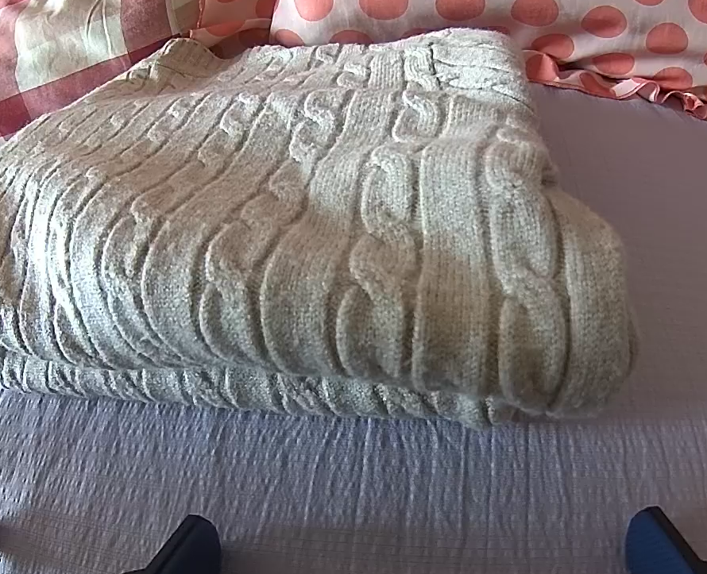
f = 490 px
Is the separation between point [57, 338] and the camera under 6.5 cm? nope
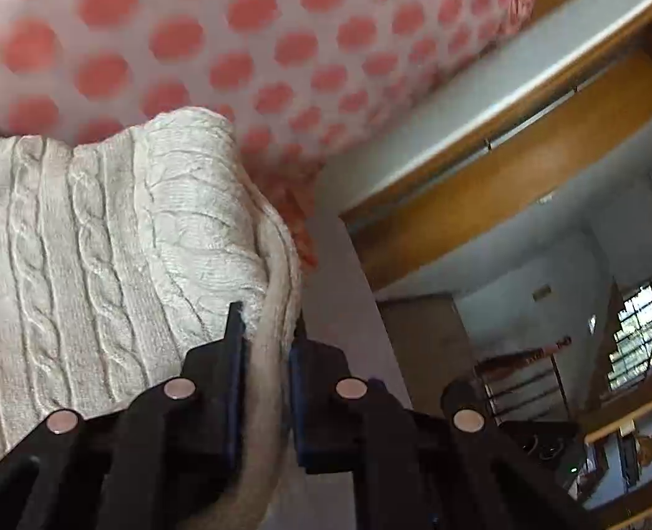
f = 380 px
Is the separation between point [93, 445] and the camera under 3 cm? nope
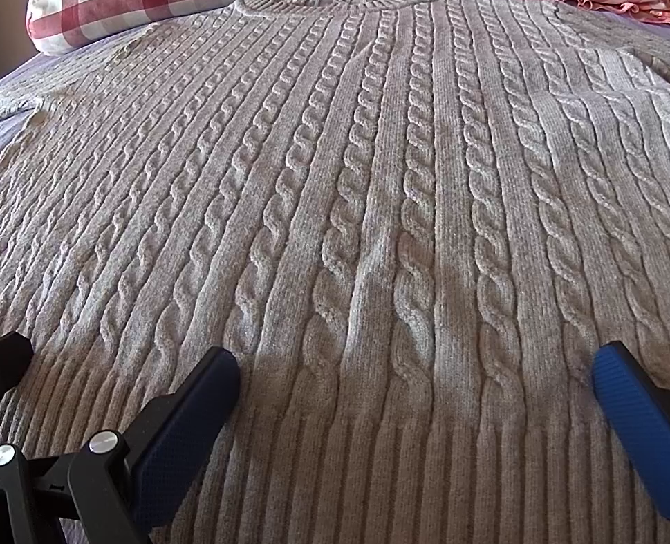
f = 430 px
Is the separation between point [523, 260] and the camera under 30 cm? yep
